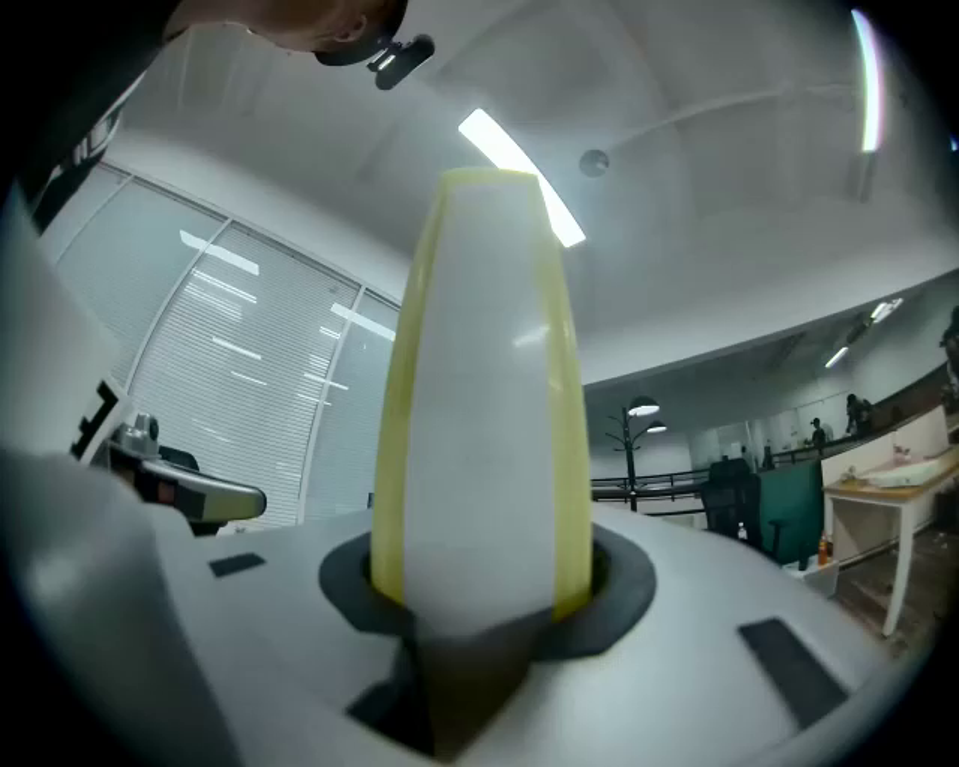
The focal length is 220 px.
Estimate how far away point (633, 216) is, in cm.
196.8
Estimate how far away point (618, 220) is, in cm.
205.9
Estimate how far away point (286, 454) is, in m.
0.942
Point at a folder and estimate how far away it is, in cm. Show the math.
Location: (480, 406)
Edges: (384, 403), (583, 403)
Size in the image = 583 - 384 = 199 px
Physical size ~ 6.2 cm
Depth = focal length * physical size / size in the image = 220 * 6.2 / 199 = 6.9 cm
